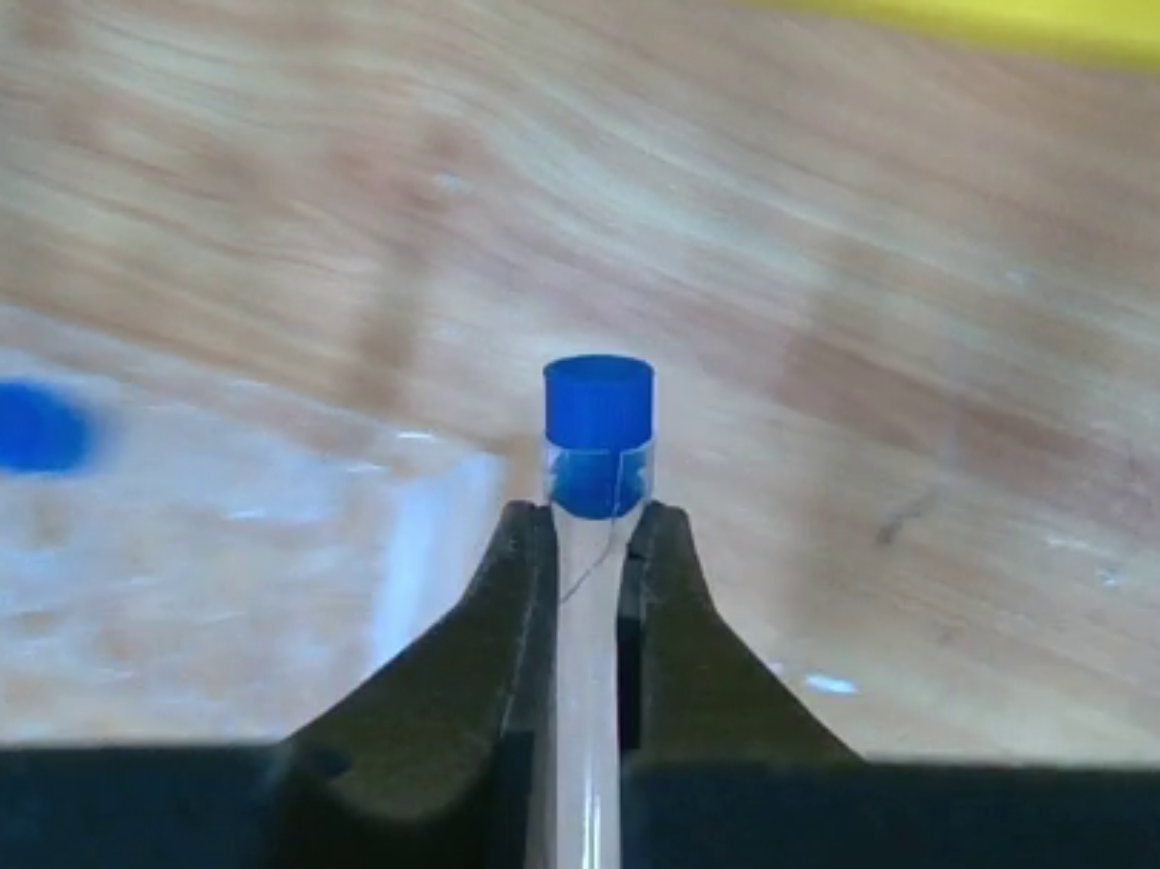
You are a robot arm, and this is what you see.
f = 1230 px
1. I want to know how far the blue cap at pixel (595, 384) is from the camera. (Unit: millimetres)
About 134 mm.
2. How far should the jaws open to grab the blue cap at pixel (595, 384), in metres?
About 0.012 m.
